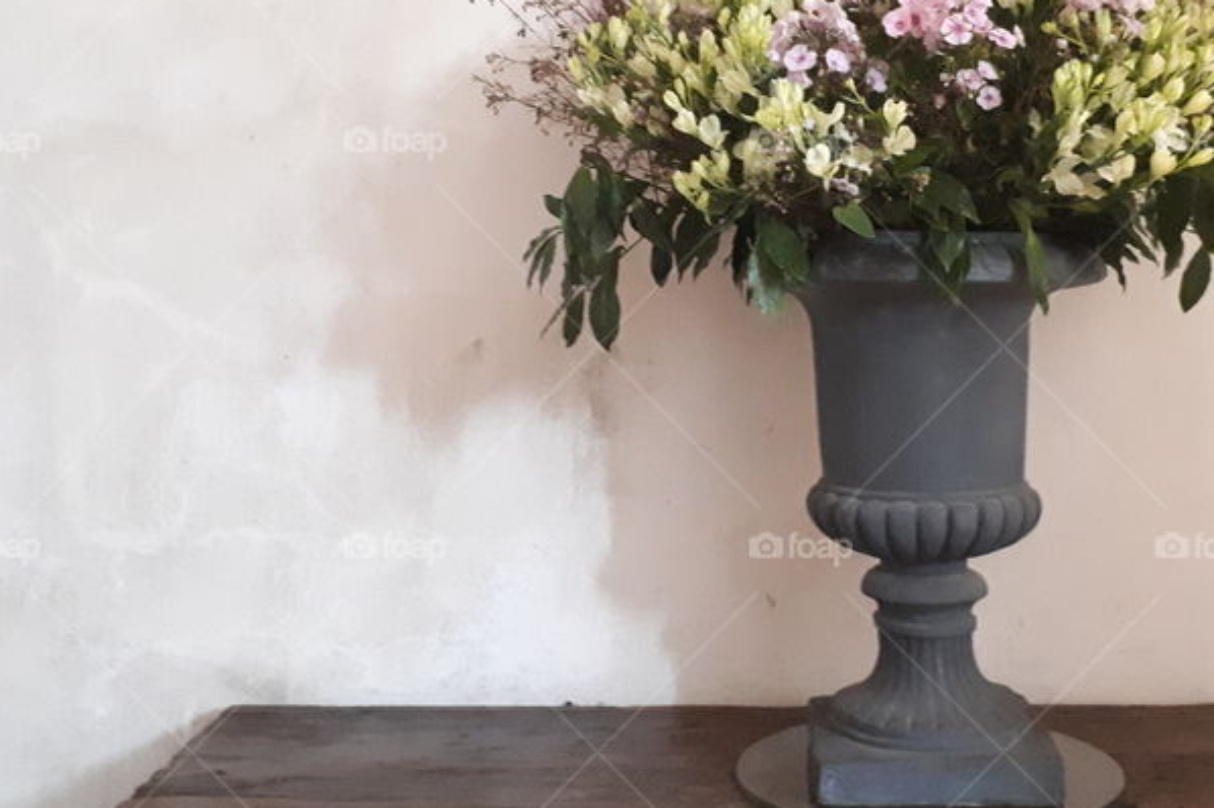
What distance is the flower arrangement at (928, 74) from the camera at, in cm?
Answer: 161.6 cm or so.
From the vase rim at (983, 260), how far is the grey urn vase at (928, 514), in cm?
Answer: Best guess: 19.9 cm.
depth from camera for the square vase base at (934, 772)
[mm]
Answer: Roughly 1673 mm from the viewpoint.
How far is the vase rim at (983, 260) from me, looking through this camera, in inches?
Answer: Around 64.3 in.
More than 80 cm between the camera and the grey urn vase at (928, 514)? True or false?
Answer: true
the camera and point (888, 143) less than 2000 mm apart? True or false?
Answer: true
